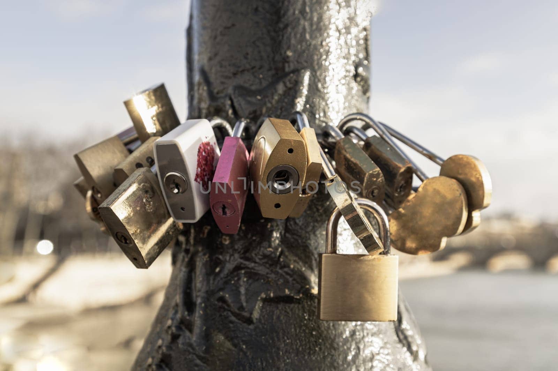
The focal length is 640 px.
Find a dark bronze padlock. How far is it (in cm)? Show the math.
Pixel: (357, 277)
Edges: (355, 320), (362, 198)
Apparent size = √((362 - 355)² + (320 - 198)²) = 122 px
Actual size ≈ 6.4 cm
Depth = focal length × actual size / apparent size = 640 × 6.4 / 122 = 33.6 cm
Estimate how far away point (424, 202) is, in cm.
36.3
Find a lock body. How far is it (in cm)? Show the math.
Pixel: (277, 167)
Edges: (276, 217), (278, 119)
Apparent size = √((278 - 276)² + (217 - 119)²) = 98 px
Actual size ≈ 5.0 cm
Depth = focal length × actual size / apparent size = 640 × 5.0 / 98 = 32.7 cm
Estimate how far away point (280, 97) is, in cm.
40.0
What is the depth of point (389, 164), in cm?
37.0
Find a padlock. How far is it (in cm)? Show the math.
Pixel: (424, 207)
Edges: (366, 114), (443, 247)
Apparent size = √((443 - 366)² + (247 - 114)²) = 154 px
Actual size ≈ 8.6 cm
Depth = focal length × actual size / apparent size = 640 × 8.6 / 154 = 35.7 cm
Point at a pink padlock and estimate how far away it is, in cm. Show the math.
Pixel: (230, 182)
Edges: (225, 233), (239, 120)
Apparent size = √((239 - 225)² + (233 - 120)²) = 114 px
Actual size ≈ 6.0 cm
Depth = focal length × actual size / apparent size = 640 × 6.0 / 114 = 33.7 cm
